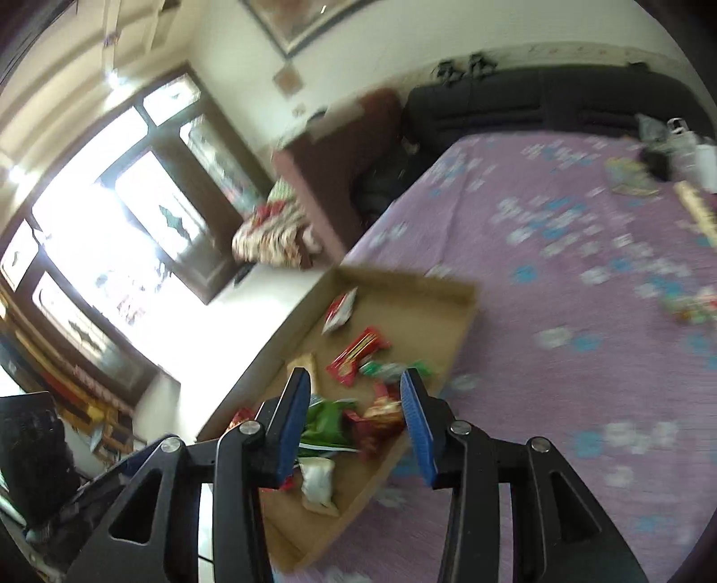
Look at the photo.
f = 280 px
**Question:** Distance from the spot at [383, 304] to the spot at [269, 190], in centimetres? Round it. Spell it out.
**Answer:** three hundred twenty-two centimetres

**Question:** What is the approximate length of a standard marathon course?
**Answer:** About 42.2 kilometres

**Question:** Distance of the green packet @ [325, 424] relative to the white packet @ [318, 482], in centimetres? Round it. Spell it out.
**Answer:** five centimetres

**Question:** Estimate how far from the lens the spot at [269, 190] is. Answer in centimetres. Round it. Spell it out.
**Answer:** three hundred four centimetres

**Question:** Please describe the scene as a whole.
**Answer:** The view is tilted and shows an indoor room with a dark sofa against a pale wall and bright light coming through glazed doors on the left. In the foreground, the dark fingers of a gripper extend over an open cardboard box holding small red, green and white packets. A purple cloth with blue and white flowers covers the surface beside the box, and a few other objects lie on it at the right.

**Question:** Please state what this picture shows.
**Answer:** The picture shows a black two-fingered gripper positioned over an open cardboard box containing several colourful wrapped items, with a room visible behind it.

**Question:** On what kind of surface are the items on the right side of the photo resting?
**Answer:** A purple floral-patterned cloth

